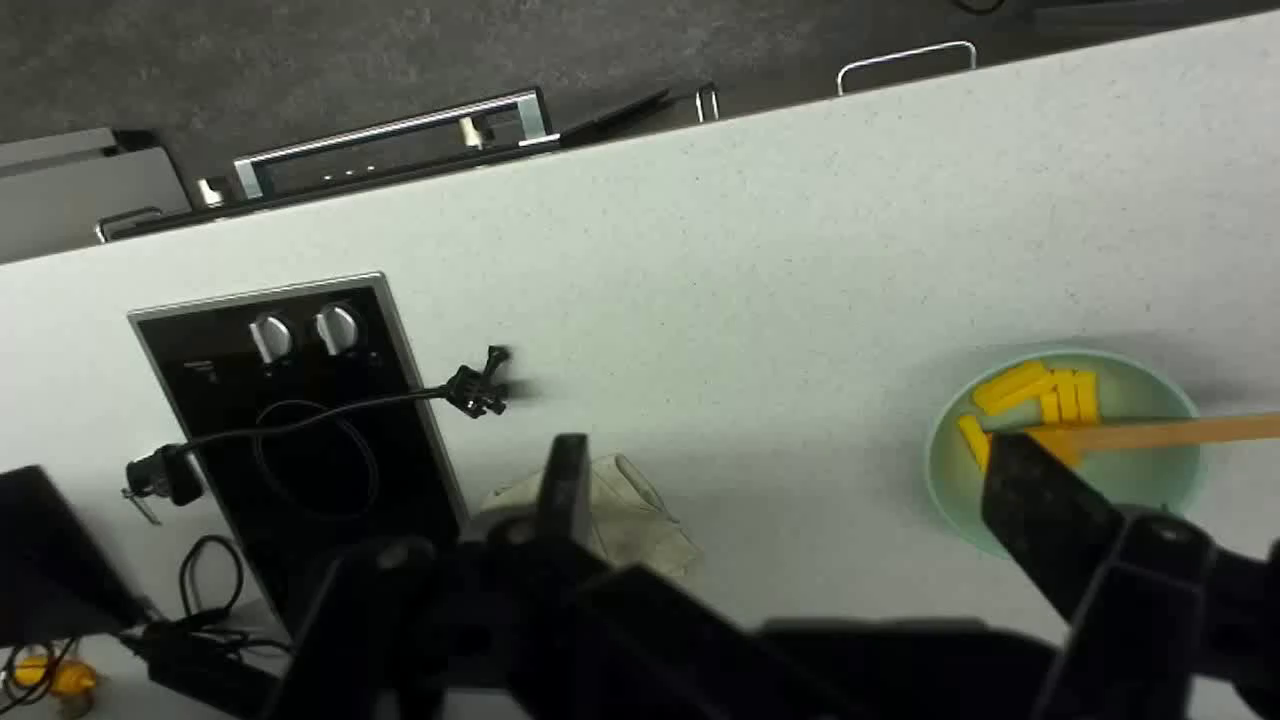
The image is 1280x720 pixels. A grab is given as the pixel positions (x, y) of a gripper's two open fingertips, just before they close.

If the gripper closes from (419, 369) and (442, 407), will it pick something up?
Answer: Yes

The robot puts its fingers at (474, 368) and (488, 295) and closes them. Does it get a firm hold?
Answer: No

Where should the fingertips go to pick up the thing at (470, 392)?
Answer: [[419, 378], [485, 420]]

